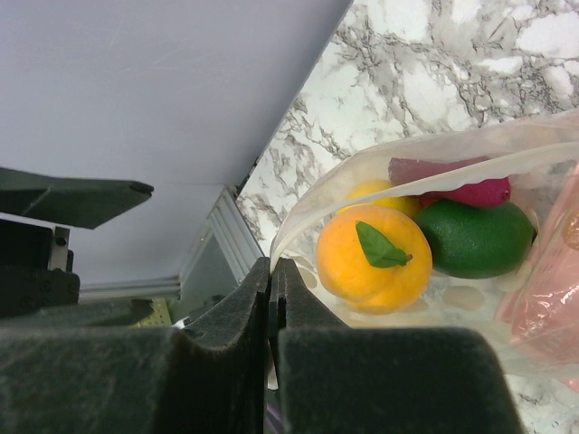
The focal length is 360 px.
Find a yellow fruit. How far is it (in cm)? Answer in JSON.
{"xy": [378, 289], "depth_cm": 22.4}
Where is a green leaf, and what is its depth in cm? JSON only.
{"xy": [383, 255], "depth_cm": 21.8}
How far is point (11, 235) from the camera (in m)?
0.207
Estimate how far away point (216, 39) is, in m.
0.492
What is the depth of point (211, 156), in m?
0.642
